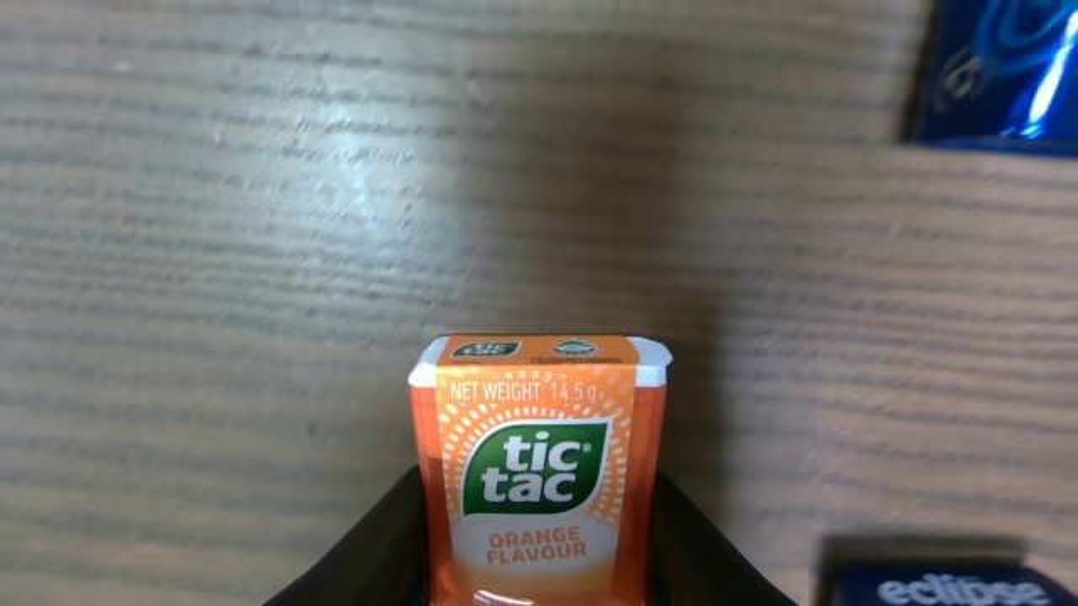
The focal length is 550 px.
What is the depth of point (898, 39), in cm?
8.4
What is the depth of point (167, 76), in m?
0.082
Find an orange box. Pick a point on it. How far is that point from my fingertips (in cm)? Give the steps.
Where the fingertips would meet: at (528, 506), depth ≈ 9.6 cm
Orange box: at (536, 406), depth ≈ 7.8 cm
Ahead = object depth - fingertip depth = 7.8 - 9.6 = -1.8 cm
Right of the fingertips ≈ 0.1 cm
Down from the fingertips ≈ -2.1 cm
Straight-line distance = √(ahead² + right² + down²) = √((-1.8)² + 0.1² + (-2.1)²) = 2.8 cm
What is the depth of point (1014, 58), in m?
0.075
